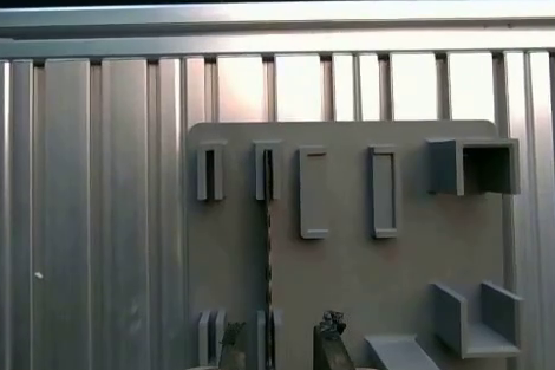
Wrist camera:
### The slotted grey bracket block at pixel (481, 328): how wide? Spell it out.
five centimetres

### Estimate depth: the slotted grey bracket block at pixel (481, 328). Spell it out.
twenty-nine centimetres

